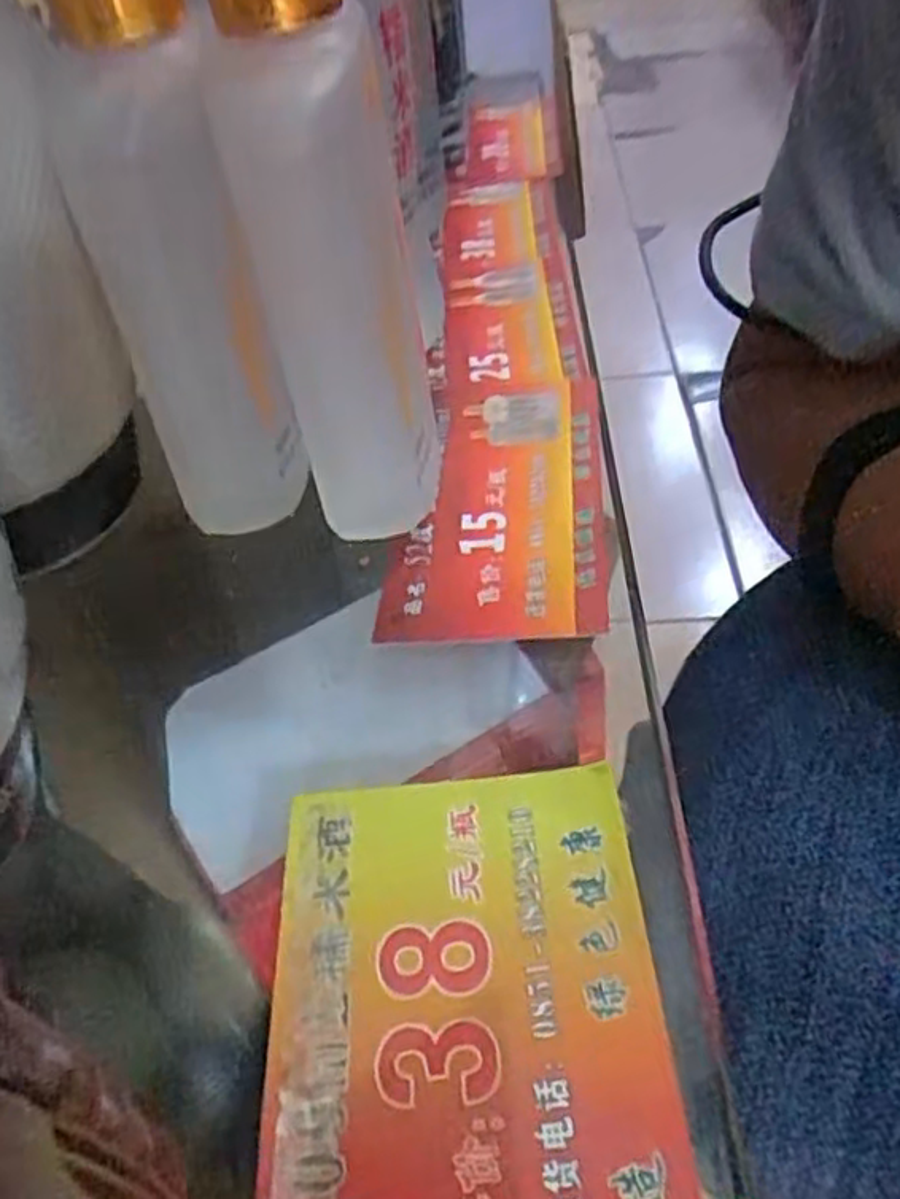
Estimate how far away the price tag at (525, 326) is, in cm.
29.5
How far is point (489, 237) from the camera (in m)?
0.346
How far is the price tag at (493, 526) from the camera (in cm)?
23.2
